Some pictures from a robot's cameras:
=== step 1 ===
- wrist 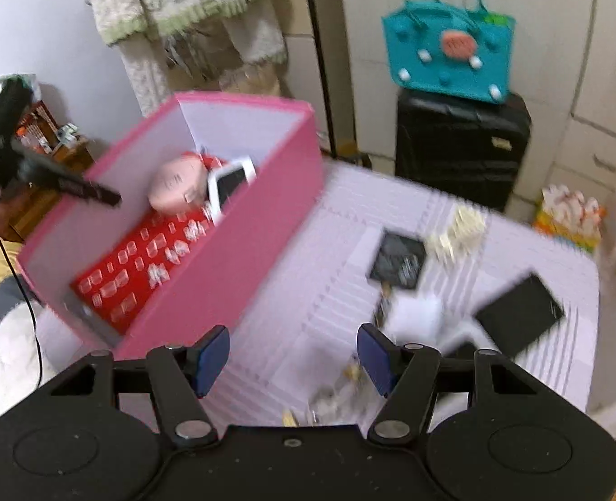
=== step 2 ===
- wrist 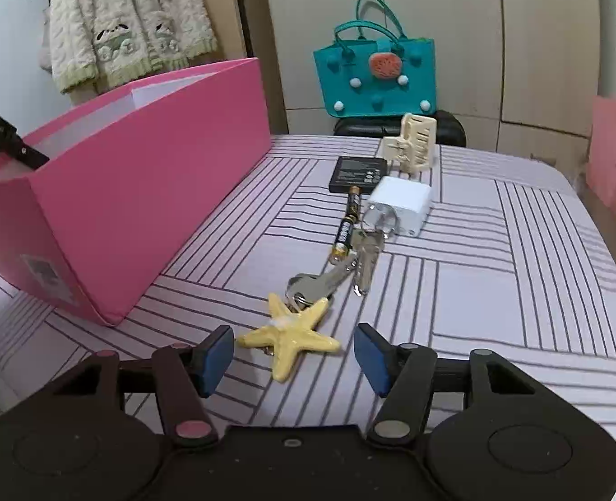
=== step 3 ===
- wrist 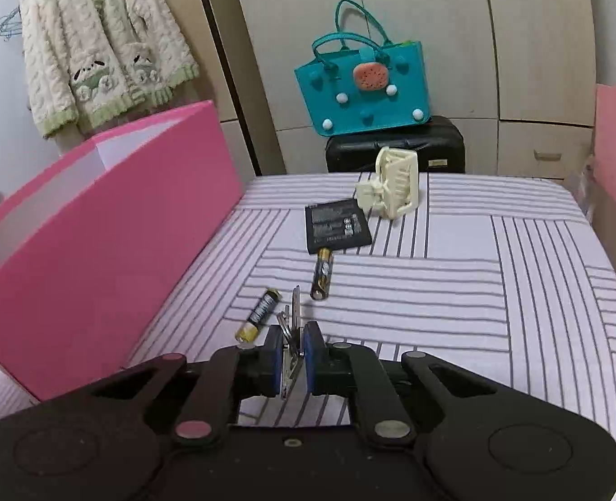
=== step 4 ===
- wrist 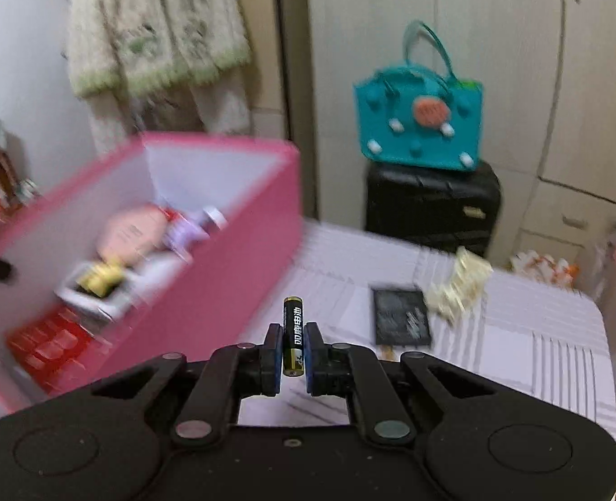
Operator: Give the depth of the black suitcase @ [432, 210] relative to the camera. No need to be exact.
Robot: 0.79 m
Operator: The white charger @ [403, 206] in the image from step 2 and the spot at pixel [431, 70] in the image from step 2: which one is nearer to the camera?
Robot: The white charger @ [403, 206] in the image from step 2
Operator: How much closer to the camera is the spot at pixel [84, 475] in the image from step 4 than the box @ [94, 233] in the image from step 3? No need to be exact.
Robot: 0.14 m
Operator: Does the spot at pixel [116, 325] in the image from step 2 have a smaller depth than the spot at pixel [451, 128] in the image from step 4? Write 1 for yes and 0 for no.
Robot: 1
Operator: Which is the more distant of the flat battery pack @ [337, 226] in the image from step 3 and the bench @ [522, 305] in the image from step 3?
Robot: The flat battery pack
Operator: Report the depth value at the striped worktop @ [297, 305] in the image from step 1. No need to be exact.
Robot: 0.32 m
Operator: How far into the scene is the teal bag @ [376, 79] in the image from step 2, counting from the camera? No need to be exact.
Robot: 0.76 m
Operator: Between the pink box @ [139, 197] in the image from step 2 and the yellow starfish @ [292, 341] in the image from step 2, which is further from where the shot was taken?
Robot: The pink box
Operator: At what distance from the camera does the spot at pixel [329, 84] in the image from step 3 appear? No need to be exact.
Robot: 0.75 m
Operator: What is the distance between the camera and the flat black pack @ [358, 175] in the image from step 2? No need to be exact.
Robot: 0.30 m
